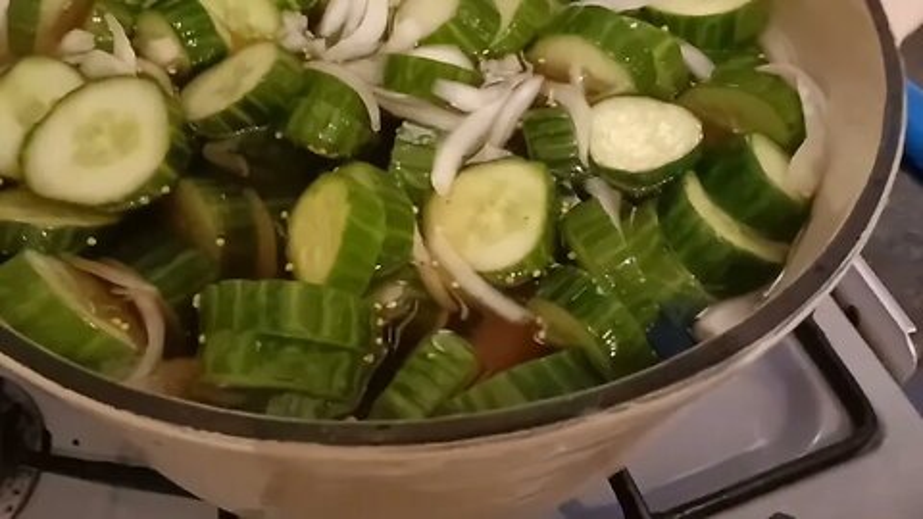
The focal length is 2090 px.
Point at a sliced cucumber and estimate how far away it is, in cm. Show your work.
Pixel: (289, 312)
Endpoints: (200, 300), (372, 325)
Apparent size = √((372 - 200)² + (325 - 300)²) = 174 px
Actual size ≈ 4.7 cm
Distance from the camera = focal length × actual size / apparent size = 2090 × 4.7 / 174 = 56.5 cm
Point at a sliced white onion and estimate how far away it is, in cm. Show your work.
Pixel: (814, 129)
Endpoints: (795, 66), (812, 195)
Apparent size = √((812 - 795)² + (195 - 66)²) = 130 px
Actual size ≈ 3.9 cm
Distance from the camera = focal length × actual size / apparent size = 2090 × 3.9 / 130 = 62.7 cm
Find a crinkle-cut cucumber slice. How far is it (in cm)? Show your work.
Pixel: (108, 147)
Endpoints: (22, 166), (181, 127)
Apparent size = √((181 - 22)² + (166 - 127)²) = 164 px
Actual size ≈ 4.7 cm
Distance from the camera = focal length × actual size / apparent size = 2090 × 4.7 / 164 = 59.9 cm
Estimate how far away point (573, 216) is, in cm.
60.1
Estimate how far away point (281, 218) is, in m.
0.604
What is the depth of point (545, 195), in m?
0.601
